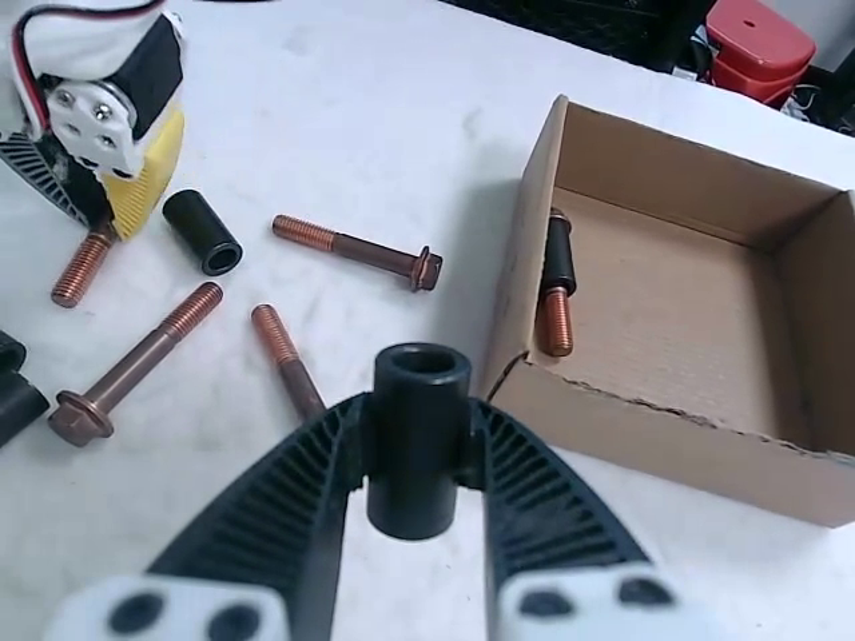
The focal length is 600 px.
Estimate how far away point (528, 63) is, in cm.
39.0
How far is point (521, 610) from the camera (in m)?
0.075
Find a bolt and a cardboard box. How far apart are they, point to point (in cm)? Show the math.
Bolt: pixel (420, 267), depth ≈ 25.3 cm
Cardboard box: pixel (708, 377), depth ≈ 27.1 cm
Difference in the image plane ≈ 13.8 cm
Depth difference = 27.1 − 25.3 = 1.8 cm
Distance = √(difference in the image plane² + depth difference²) = √(13.8² + 1.8²) = 13.9 cm
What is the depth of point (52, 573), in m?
0.175
